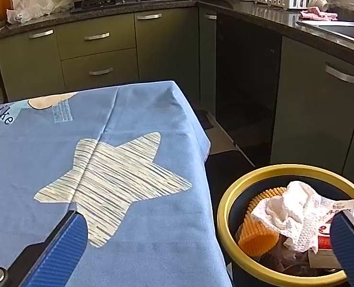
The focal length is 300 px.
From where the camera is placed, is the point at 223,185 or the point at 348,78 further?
the point at 223,185

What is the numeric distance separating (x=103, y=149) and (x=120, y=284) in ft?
0.801

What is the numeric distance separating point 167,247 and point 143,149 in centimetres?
19.5

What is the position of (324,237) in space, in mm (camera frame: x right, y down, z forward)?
(185, 122, 327)

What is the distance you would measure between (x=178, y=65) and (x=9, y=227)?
1.633 m

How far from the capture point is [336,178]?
42.7 centimetres

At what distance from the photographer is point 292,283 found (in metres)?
0.285

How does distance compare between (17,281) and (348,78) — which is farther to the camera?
(348,78)

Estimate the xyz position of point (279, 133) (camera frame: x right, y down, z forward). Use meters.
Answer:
(0.406, -0.036, 1.116)

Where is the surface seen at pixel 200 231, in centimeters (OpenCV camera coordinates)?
(2.4, 9.7, 31.3)

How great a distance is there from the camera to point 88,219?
33.8 cm

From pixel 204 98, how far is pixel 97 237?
1704 millimetres

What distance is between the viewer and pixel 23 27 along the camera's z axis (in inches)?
57.39

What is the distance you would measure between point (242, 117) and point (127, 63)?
0.792 m

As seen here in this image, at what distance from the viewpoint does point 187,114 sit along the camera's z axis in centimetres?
54.8

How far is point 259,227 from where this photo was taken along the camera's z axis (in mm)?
338

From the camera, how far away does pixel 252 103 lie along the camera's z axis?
1.282 m

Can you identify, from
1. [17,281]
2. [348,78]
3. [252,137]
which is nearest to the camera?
[17,281]

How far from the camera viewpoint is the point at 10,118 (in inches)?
22.24

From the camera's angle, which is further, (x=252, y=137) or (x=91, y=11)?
(x=91, y=11)

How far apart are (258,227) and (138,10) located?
157.0 cm

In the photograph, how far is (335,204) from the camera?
38.5cm

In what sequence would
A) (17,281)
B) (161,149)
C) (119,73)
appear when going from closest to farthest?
(17,281) → (161,149) → (119,73)
